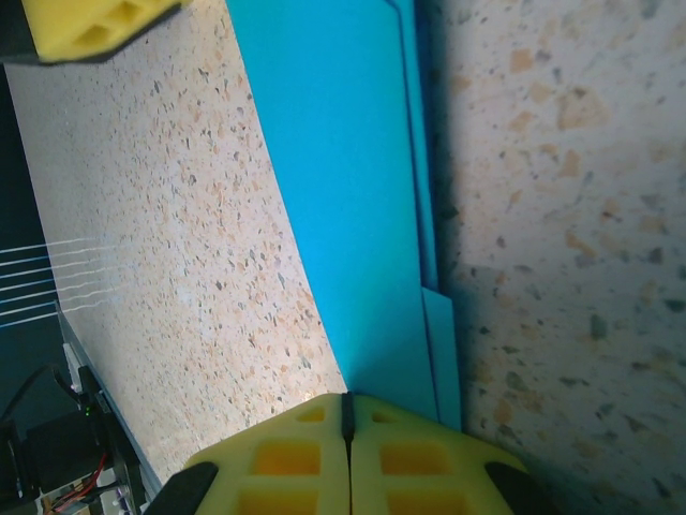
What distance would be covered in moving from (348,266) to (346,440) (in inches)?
1.27

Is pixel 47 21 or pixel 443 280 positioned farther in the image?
pixel 47 21

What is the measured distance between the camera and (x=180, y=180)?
150 mm

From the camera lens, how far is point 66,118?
0.28 m

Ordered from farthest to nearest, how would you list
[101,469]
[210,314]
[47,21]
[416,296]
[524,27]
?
[101,469]
[210,314]
[47,21]
[416,296]
[524,27]

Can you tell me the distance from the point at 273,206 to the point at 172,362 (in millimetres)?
140

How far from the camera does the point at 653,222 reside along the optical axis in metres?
0.05

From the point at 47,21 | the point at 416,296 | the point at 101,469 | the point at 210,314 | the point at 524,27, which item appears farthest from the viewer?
the point at 101,469

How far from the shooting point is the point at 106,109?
20.5 centimetres

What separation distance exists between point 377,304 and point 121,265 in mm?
219

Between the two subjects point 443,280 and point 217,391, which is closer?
point 443,280

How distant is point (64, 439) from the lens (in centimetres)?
39.4

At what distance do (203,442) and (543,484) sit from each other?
0.17 meters

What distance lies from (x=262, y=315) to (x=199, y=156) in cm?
5.5

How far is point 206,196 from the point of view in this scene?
13.6 cm

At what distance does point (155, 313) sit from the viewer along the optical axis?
8.39 inches

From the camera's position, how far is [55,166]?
0.37 m

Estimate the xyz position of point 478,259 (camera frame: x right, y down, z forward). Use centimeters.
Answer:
(2.1, 0.0, 6.4)

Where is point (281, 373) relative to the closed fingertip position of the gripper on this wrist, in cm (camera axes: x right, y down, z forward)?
(-2.0, -0.2, 2.9)

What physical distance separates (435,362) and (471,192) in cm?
3.0

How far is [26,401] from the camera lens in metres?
0.65

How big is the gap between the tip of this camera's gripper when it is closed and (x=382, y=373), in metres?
0.02

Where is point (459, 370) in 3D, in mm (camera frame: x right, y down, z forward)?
(20, 19, 72)

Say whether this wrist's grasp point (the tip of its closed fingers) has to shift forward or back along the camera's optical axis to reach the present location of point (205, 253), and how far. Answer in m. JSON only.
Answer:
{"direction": "forward", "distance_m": 0.054}

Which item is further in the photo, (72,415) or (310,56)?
(72,415)

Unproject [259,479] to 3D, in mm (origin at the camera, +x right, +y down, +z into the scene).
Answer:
(-12, 31, 59)

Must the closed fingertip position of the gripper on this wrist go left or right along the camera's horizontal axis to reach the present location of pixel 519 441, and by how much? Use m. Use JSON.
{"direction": "right", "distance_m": 0.026}
